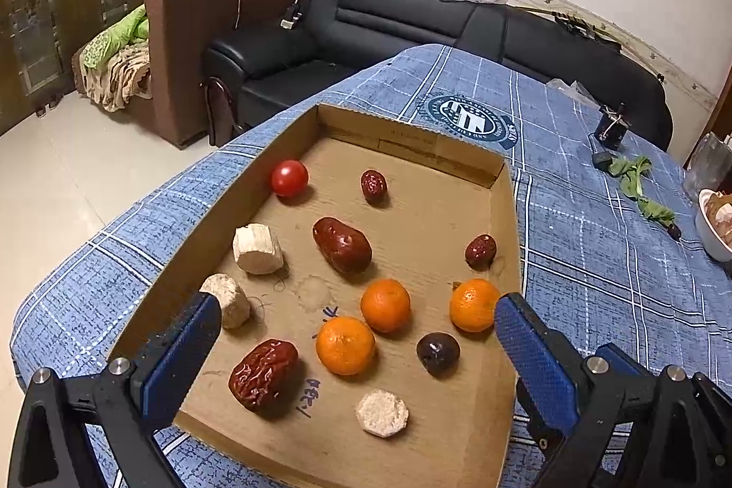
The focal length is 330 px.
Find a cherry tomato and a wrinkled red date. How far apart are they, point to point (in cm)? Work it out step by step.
Cherry tomato: at (291, 174), depth: about 25.6 cm
Wrinkled red date: at (255, 379), depth: about 13.8 cm
Difference in the image plane: about 11.0 cm
Depth difference = 25.6 - 13.8 = 11.8 cm
Total distance = sqrt(difference in the image plane^2 + depth difference^2) = sqrt(11.0^2 + 11.8^2) = 16.1 cm
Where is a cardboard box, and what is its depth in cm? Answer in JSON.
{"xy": [438, 470], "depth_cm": 13.1}
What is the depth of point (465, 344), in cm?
19.3
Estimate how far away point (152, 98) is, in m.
1.34
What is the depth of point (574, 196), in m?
0.34
